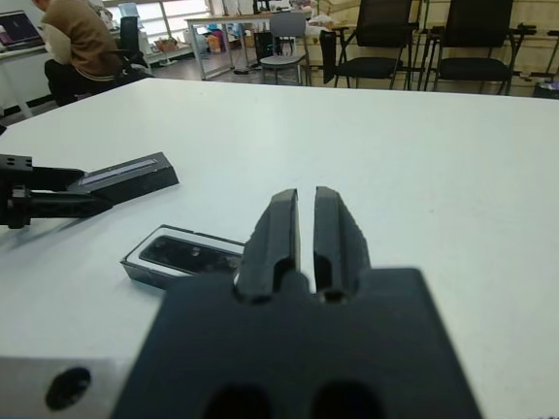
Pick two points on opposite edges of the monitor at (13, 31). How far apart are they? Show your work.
True span ≈ 22.2 cm
Endpoints: (9, 13), (16, 44)
Apparent span = sqrt((16 - 9)^2 + (44 - 13)^2) = 32 px
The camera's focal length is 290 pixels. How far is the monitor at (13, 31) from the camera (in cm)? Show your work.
Distance = focal length * true span / apparent span = 290 * 22.2 / 32 = 201.2 cm
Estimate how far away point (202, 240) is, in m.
0.25
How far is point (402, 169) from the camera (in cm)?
37.1
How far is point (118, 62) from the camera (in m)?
2.16
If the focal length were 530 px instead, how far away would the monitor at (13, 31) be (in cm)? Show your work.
Distance = focal length * true span / apparent span = 530 * 22.2 / 32 = 367.7 cm
